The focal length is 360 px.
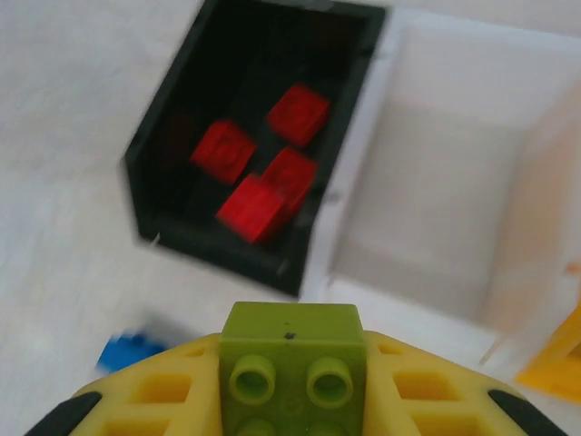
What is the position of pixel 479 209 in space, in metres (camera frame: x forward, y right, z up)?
(0.245, 0.134, 0.007)

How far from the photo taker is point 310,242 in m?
0.19

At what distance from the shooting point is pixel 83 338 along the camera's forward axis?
0.870ft

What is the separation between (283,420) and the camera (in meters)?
0.07

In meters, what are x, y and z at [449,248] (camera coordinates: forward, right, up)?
(0.241, 0.111, -0.020)

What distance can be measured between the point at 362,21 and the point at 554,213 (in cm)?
15.2

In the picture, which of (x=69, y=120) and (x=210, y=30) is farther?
(x=69, y=120)

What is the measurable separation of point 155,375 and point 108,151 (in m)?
0.29

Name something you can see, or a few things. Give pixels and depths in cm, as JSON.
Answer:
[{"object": "lime green brick", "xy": [290, 349], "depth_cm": 7.0}, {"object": "black bin", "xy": [172, 118], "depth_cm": 22.7}, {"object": "white bin", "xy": [436, 200], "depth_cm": 25.0}]

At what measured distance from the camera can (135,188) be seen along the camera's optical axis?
21.5 centimetres

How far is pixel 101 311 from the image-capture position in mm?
269

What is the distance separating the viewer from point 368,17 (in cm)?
21.0

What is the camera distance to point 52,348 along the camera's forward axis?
26.7cm

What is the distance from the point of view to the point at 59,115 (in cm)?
32.6

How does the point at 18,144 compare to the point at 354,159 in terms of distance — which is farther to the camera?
the point at 18,144

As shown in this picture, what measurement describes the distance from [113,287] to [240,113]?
0.17 m

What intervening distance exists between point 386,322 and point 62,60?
376 millimetres

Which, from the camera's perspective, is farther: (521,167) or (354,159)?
(521,167)
